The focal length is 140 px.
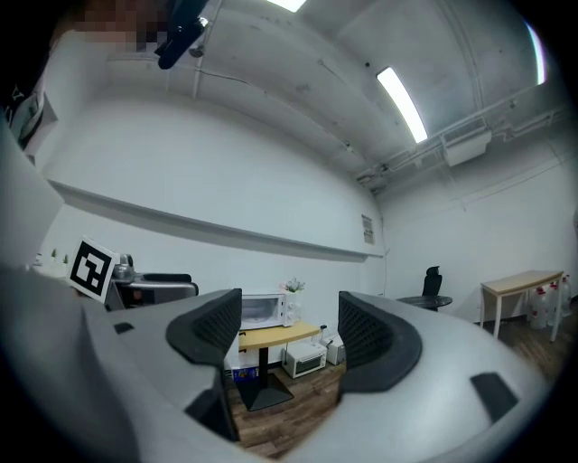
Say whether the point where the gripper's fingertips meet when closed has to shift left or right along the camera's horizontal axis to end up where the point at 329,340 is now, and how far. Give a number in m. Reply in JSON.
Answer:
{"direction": "right", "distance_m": 0.489}

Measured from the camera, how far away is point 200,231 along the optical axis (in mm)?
1128

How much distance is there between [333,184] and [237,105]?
6.144ft

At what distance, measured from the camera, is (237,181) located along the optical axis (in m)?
1.282

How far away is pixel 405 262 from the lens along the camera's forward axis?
2.205m

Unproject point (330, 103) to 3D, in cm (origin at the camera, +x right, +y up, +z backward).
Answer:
(59.0, 178.8, -152.8)

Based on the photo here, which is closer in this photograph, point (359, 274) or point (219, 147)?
point (219, 147)

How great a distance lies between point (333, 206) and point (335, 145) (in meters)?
1.064

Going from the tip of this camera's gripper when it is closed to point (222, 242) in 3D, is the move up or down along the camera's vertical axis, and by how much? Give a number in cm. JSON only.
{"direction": "down", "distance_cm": 9.4}

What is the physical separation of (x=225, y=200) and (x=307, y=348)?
1.742 meters

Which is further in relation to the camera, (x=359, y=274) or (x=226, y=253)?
(x=359, y=274)

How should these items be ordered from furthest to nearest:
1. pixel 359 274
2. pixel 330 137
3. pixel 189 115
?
pixel 359 274, pixel 330 137, pixel 189 115

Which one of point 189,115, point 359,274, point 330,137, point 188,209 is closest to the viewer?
point 188,209

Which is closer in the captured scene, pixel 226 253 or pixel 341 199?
pixel 226 253

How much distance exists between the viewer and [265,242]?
4.763 ft

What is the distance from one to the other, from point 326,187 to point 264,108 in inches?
57.25

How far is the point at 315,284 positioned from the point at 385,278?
74.77 inches

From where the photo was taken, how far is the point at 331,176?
220.1cm

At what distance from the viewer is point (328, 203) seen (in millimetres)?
1943

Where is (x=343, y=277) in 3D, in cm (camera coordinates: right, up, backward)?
(83.5, -76.6, -194.6)

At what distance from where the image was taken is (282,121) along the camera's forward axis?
1.697 metres

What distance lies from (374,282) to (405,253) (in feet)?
2.890

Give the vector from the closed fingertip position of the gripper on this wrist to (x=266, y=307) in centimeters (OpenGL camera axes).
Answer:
(-17.7, -60.3, -91.6)

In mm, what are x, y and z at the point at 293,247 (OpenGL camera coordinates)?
(45, -240, -1617)

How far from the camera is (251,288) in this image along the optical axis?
124.2 cm

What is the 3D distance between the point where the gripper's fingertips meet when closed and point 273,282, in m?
1.383

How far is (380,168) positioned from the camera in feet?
6.844
